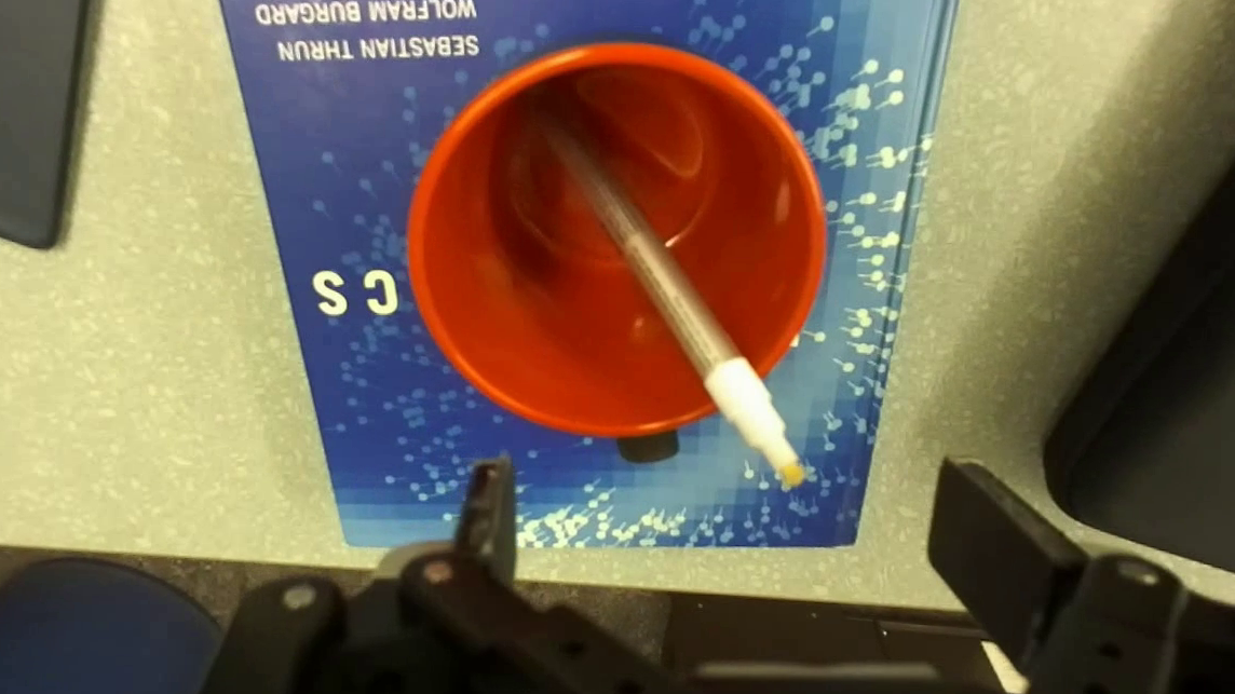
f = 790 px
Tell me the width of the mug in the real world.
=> 3.4 in.
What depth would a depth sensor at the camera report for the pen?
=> 7.4 in.
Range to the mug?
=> 8.2 in.
